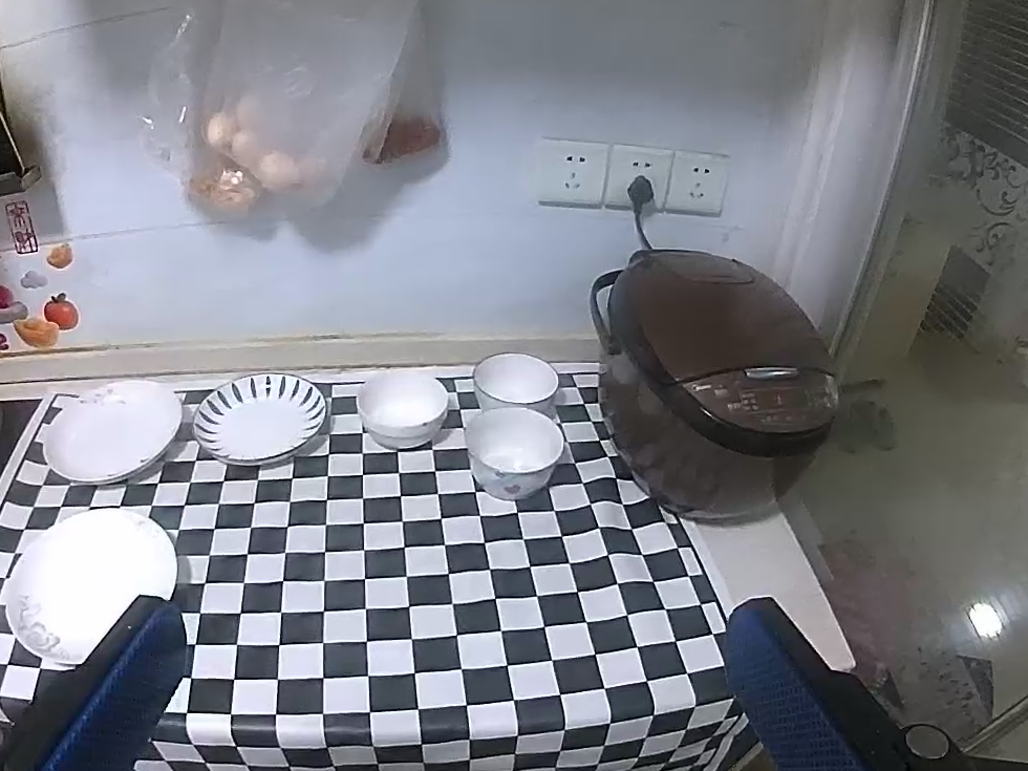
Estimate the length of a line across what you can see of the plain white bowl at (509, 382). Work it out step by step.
Real size ≈ 10.5 cm
Opposite edges: (474, 377), (557, 388)
Apparent size = √((557 - 474)² + (388 - 377)²) = 84 px
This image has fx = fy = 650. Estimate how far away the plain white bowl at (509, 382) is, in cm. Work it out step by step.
Depth = focal length · real size / apparent size = 650 · 10.5 / 84 = 81.2 cm
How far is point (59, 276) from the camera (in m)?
0.783
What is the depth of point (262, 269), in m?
0.815
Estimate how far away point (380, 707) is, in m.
0.524
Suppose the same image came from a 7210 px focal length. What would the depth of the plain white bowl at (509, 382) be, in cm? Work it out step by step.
Depth = focal length · real size / apparent size = 7210 · 10.5 / 84 = 901.2 cm
